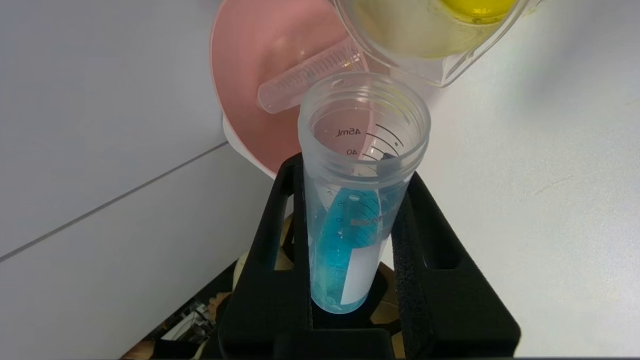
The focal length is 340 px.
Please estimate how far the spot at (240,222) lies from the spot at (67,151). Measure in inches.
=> About 14.5 inches.
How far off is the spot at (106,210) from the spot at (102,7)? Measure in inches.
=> They're about 8.0 inches apart.
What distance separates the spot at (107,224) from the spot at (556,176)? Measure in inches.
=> Around 16.4 inches.
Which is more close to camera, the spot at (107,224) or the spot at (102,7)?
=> The spot at (102,7) is the nearer one.
